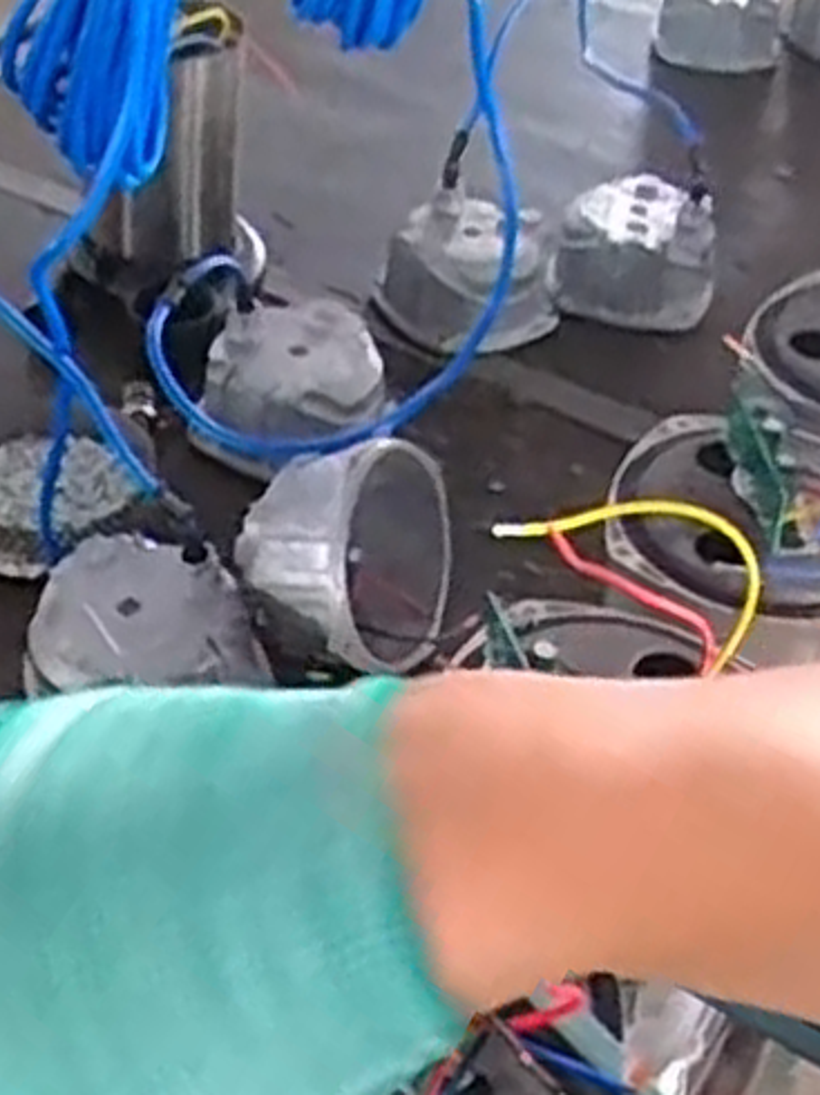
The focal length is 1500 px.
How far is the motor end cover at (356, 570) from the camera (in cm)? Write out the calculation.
Edges: (377, 438), (377, 675)
Actual size ≈ 13.8 cm
Size in the image = 675 − 438 = 237 px
Depth = focal length × actual size ÷ size in the image = 1500 × 13.8 ÷ 237 = 87.3 cm
